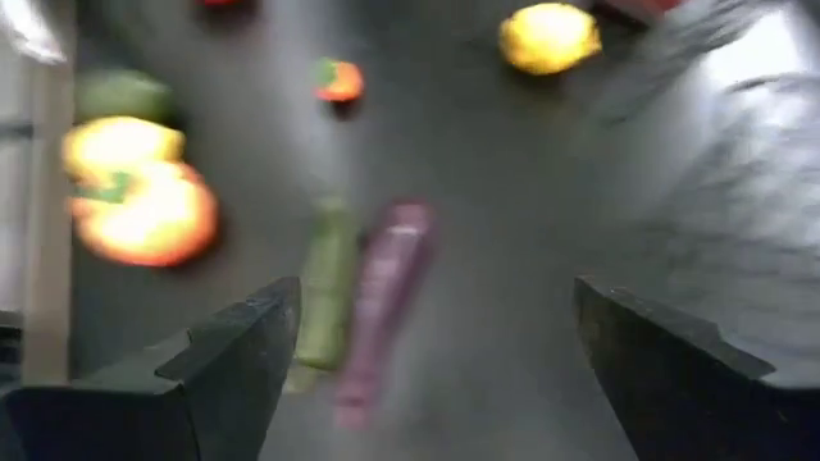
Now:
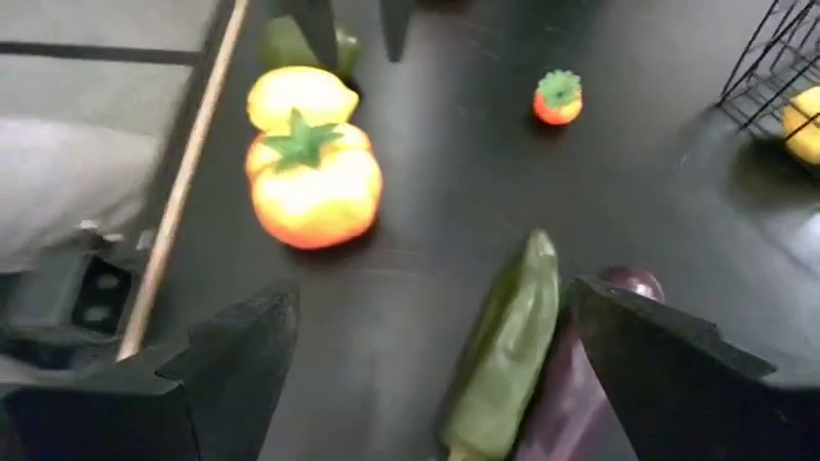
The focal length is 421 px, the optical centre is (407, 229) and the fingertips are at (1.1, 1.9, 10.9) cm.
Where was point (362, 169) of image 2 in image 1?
[178, 197]
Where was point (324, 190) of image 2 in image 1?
[152, 218]
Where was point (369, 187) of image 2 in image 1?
[193, 206]
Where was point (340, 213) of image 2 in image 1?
[175, 232]
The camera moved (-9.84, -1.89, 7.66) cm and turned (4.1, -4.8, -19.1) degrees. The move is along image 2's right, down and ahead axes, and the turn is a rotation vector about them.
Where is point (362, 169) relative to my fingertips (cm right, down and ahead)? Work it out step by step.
In image 1: (178, 197)
Lens distortion: small
Corrected for the turn = (178, 197) rotated by (-4.1, 4.8, 19.1) degrees = (240, 163)
Parallax in x = 240 - 362 = -122 px
Pixels from centre = 240 - 407 = -167 px
Depth = (focal length · move right - pixels from centre · move ahead) / parallax = (421 · (-9.84) - (-167) · 7.66) / (-122) = (-4142.64 - (-1279.22)) / (-122) = -2863.42 / (-122) = 23.5 cm
Right of the camera = (x - centre x) · depth / focal length = (362 - 407) · 23.5 / 421 = -2.5 cm
Down from the camera = (y - centre y) · depth / focal length = (169 - 229) · 23.5 / 421 = -3.3 cm
Offset = (right, down, depth) - fingertips = (-2.5, -3.3, 23.5) - (1.1, 1.9, 10.9) = (-3.6, -5.2, 12.6) cm
Is that point where the fingertips would close? no
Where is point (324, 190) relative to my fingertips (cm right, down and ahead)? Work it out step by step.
In image 1: (152, 218)
Lens distortion: small
Corrected for the turn = (152, 218) rotated by (-4.1, 4.8, 19.1) degrees = (210, 174)
Parallax in x = 210 - 324 = -114 px
Pixels from centre = 210 - 407 = -197 px
Depth = (focal length · move right - pixels from centre · move ahead) / parallax = (421 · (-9.84) - (-197) · 7.66) / (-114) = (-4142.64 - (-1509.02)) / (-114) = -2633.62 / (-114) = 23.1 cm
Right of the camera = (x - centre x) · depth / focal length = (324 - 407) · 23.1 / 421 = -4.6 cm
Down from the camera = (y - centre y) · depth / focal length = (190 - 229) · 23.1 / 421 = -2.1 cm
Offset = (right, down, depth) - fingertips = (-4.6, -2.1, 23.1) - (1.1, 1.9, 10.9) = (-5.7, -4.0, 12.2) cm
Is that point where the fingertips would close? no
